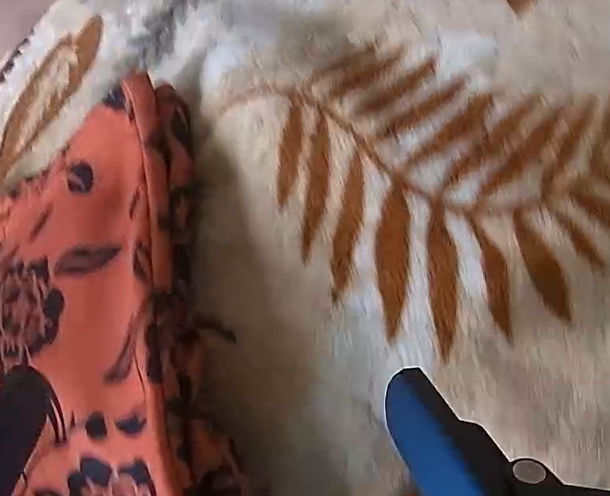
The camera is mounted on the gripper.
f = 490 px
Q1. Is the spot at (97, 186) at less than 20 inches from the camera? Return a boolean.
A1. true

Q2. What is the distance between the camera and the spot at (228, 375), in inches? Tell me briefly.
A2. About 7.2 inches from the camera.

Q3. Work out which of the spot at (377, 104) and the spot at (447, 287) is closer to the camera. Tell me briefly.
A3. The spot at (447, 287), it seems.

